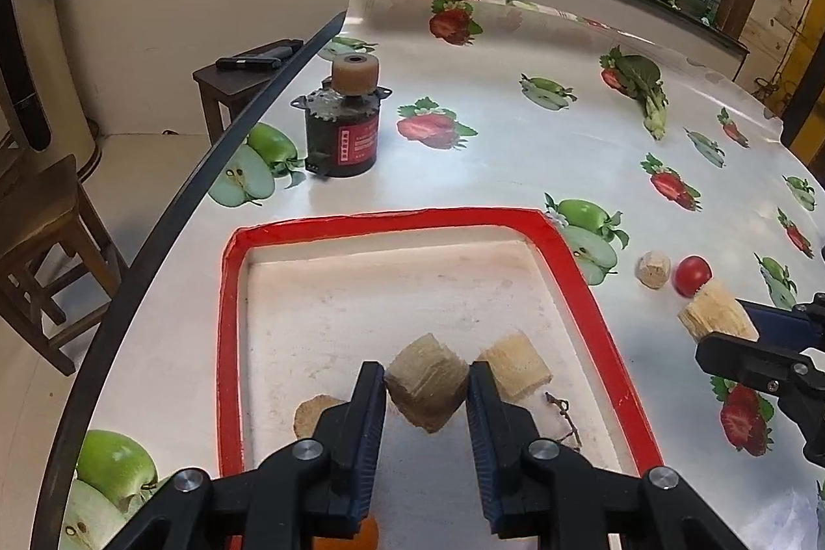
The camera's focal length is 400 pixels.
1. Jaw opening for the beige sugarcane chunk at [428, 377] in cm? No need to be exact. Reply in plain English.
2 cm, roughly.
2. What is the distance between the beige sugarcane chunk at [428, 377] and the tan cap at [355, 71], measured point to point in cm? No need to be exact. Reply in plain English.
Approximately 22 cm.
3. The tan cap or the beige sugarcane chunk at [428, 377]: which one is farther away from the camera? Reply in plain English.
The tan cap is more distant.
